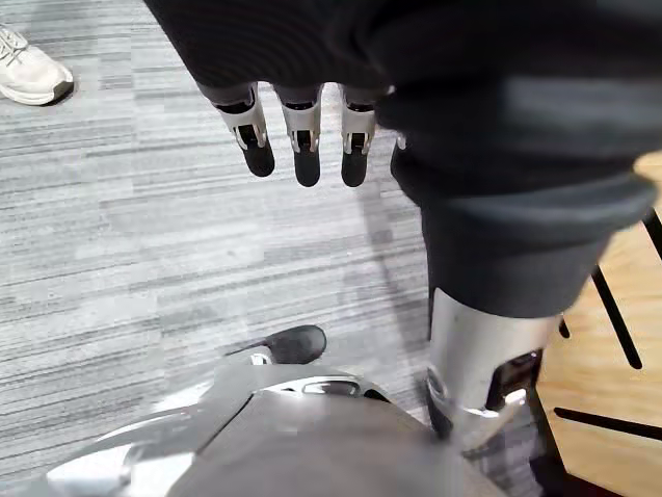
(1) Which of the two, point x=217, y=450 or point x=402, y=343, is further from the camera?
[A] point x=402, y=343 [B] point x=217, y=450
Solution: A
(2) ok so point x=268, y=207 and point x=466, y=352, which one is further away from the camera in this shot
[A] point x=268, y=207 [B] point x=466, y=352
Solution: A
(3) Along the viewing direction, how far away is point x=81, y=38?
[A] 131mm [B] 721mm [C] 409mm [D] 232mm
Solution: B
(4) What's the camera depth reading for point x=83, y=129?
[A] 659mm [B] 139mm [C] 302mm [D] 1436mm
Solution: A
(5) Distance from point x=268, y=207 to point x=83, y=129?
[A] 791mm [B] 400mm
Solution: B
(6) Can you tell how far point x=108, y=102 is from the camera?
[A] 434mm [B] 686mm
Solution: B
